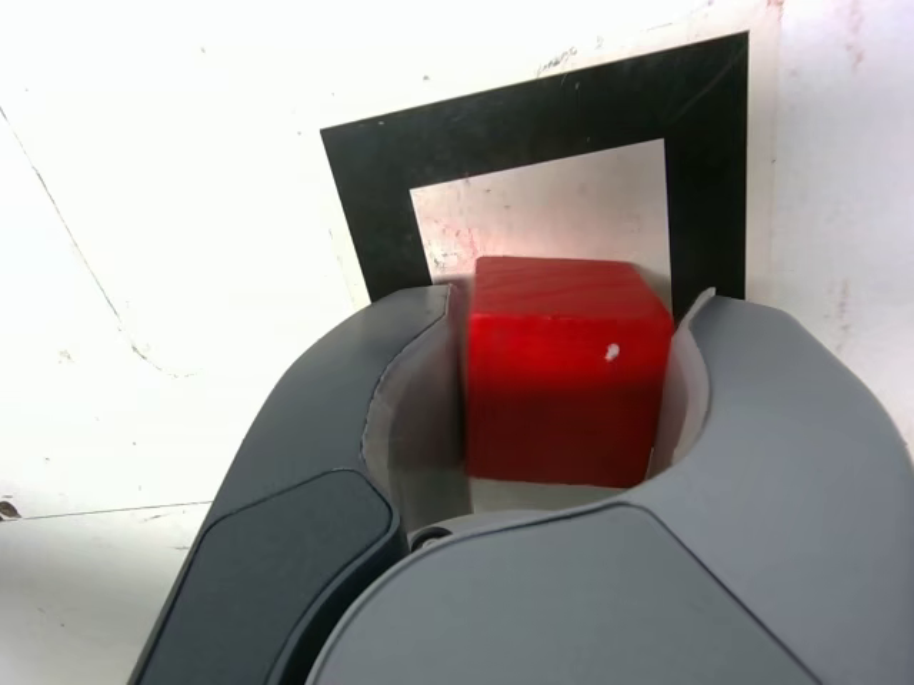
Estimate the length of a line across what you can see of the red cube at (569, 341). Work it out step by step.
Physical span ≈ 5.4 cm
Edges: (561, 483), (574, 260)
Span in pixels = √((574 - 561)² + (483 - 260)²) = 223 px
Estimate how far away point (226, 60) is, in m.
0.129
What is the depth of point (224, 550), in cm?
6.7
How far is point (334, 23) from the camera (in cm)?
12.3
